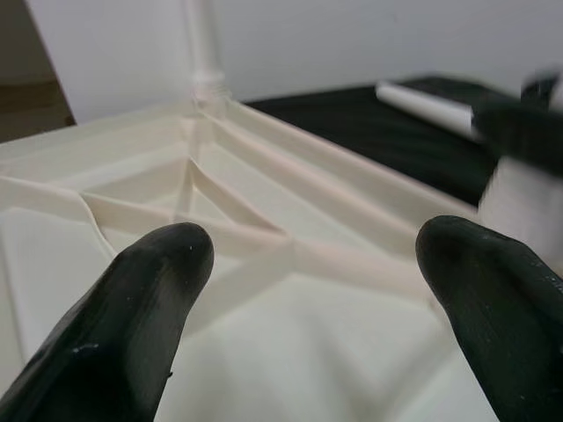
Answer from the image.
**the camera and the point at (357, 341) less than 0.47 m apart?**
Yes

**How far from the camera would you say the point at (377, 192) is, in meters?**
It's roughly 0.304 m from the lens.

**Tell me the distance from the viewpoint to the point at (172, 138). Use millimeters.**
The depth is 420 mm.

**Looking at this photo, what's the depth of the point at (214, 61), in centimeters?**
Close to 44.4 cm.

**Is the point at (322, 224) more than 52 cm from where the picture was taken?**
No

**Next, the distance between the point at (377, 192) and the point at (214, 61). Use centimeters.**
27.5 cm

